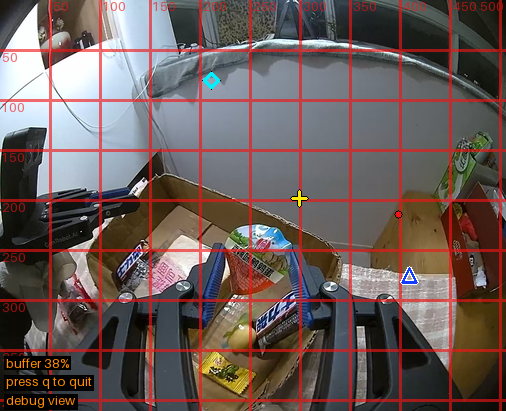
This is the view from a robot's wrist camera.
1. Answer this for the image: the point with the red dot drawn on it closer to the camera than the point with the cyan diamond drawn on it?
No.
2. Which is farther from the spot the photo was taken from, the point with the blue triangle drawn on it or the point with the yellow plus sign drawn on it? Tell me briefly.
The point with the yellow plus sign drawn on it, it's more distant.
